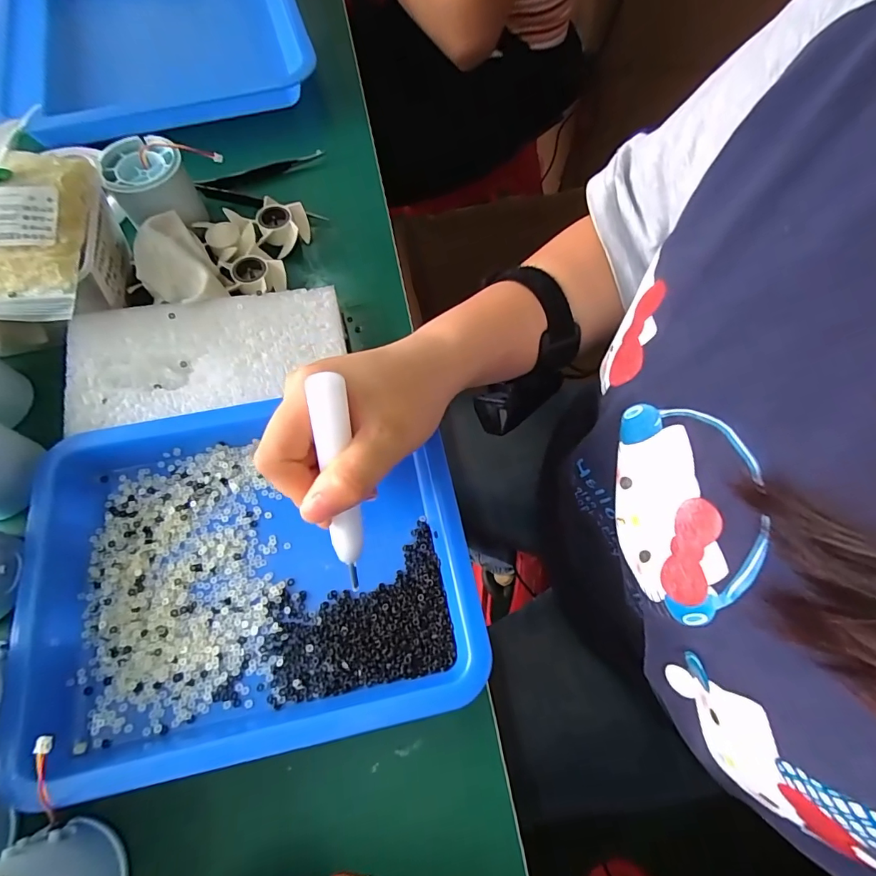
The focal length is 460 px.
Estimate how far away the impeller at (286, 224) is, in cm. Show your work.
Edges: (279, 202), (279, 259)
True size ≈ 4.2 cm
Size in pixels = 259 − 202 = 57 px
Depth = focal length × true size ÷ size in pixels = 460 × 4.2 ÷ 57 = 33.9 cm
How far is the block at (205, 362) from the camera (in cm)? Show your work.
Edges: (64, 378), (343, 327)
True size ≈ 17.8 cm
Size in pixels = √((343 − 64)² + (378 − 327)²) = 284 px
Depth = focal length × true size ÷ size in pixels = 460 × 17.8 ÷ 284 = 28.8 cm
